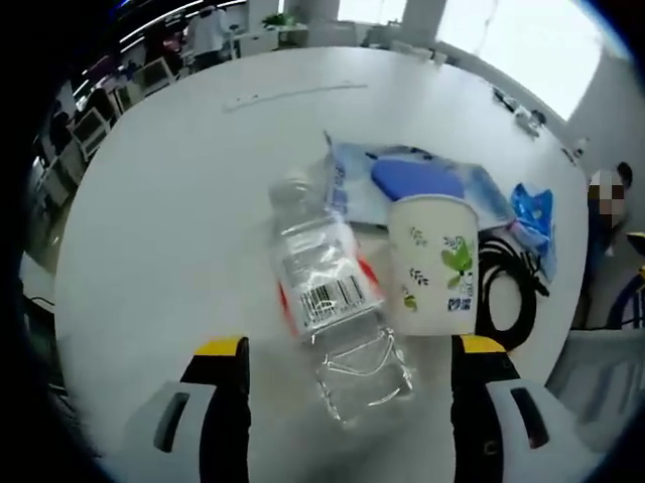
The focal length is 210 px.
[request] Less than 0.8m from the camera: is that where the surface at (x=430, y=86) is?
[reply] Yes
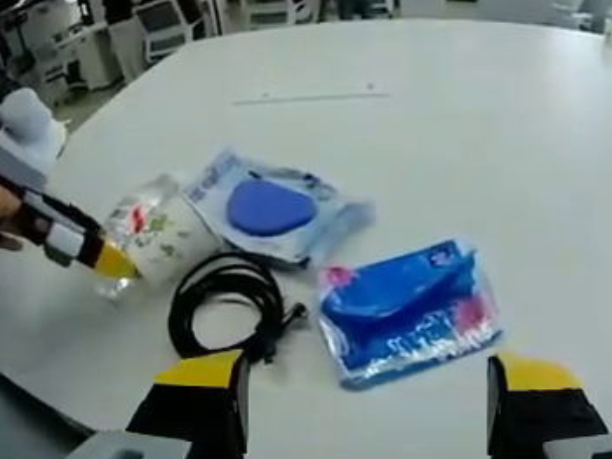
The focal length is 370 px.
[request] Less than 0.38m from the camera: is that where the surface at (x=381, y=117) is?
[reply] No
